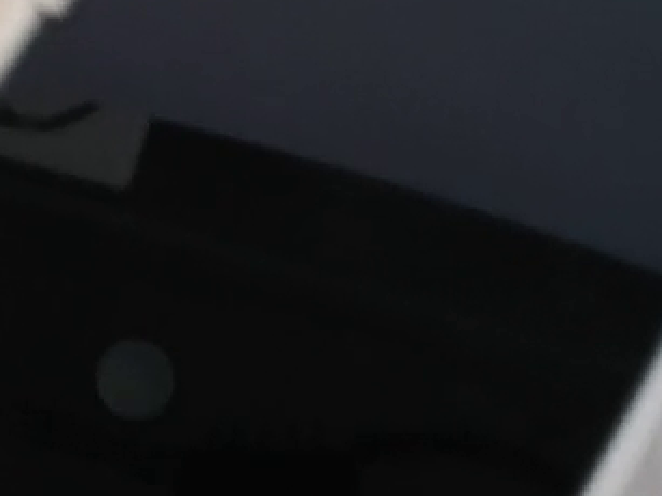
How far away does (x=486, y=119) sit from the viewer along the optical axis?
0.113m

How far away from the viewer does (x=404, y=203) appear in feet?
0.361

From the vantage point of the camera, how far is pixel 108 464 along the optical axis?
0.099 m

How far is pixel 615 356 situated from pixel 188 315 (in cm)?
4.2

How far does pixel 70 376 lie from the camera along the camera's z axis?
101 millimetres

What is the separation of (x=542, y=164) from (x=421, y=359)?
0.079 ft

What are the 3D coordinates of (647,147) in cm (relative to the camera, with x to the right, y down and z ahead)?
(3.3, -1.1, 11.4)

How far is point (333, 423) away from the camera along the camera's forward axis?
0.103 m

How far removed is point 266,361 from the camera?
103 mm

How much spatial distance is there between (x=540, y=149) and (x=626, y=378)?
0.025 m

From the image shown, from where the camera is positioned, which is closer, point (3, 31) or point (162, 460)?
point (162, 460)

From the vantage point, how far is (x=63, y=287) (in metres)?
0.104

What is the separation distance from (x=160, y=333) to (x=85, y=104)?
0.084 ft

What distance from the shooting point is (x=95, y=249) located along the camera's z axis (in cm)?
10.5

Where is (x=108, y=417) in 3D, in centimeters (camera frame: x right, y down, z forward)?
(-2.1, 1.6, 10.0)

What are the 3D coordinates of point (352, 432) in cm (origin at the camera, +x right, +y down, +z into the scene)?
(0.2, 1.7, 10.3)

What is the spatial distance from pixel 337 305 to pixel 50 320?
1.09 inches

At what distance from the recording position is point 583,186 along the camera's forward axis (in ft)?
0.369
